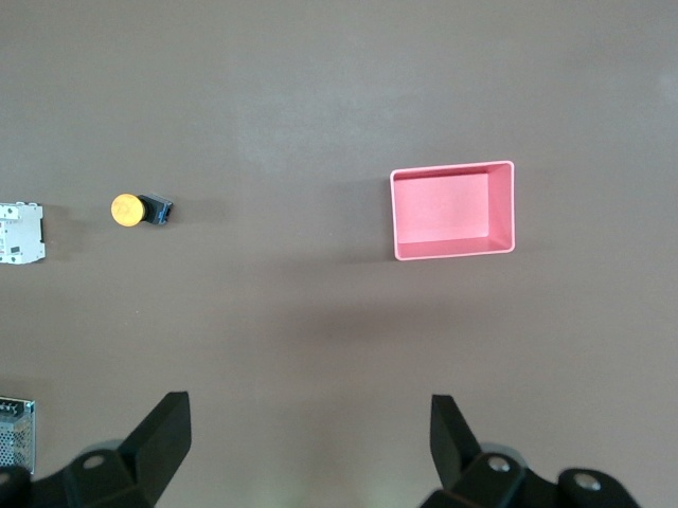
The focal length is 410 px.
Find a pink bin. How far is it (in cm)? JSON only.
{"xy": [452, 211], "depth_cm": 55.3}
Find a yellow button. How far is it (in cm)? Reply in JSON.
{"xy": [128, 211], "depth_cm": 48.5}
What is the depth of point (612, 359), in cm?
58.6
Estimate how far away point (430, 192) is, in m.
0.549
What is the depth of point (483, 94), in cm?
52.6
